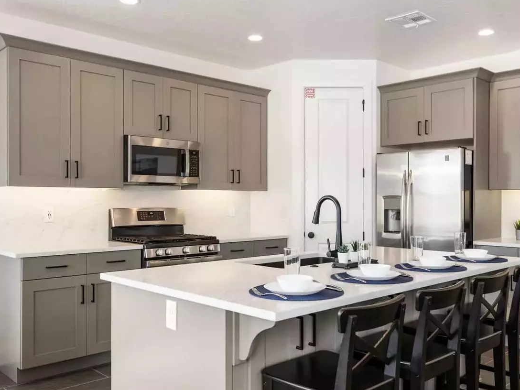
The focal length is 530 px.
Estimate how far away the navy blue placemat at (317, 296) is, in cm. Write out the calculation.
Edges: (249, 292), (343, 292)
Real span ≈ 34.5 cm
Span in pixels = 343 − 249 = 94 px
Depth = focal length × real span ÷ span in pixels = 530 × 34.5 ÷ 94 = 194.5 cm
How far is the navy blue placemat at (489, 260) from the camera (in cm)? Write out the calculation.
Edges: (445, 258), (507, 260)
Real span ≈ 36.3 cm
Span in pixels = √((507 − 445)² + (260 − 258)²) = 62 px
Depth = focal length × real span ÷ span in pixels = 530 × 36.3 ÷ 62 = 310.3 cm
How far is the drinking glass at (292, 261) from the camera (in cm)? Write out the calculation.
Edges: (292, 248), (292, 274)
Real span ≈ 11.2 cm
Span in pixels = 274 − 248 = 26 px
Depth = focal length × real span ÷ span in pixels = 530 × 11.2 ÷ 26 = 228.3 cm
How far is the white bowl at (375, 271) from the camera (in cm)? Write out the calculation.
Edges: (359, 269), (390, 271)
Real span ≈ 13.9 cm
Span in pixels = √((390 − 359)² + (271 − 269)²) = 31 px
Depth = focal length × real span ÷ span in pixels = 530 × 13.9 ÷ 31 = 237.6 cm
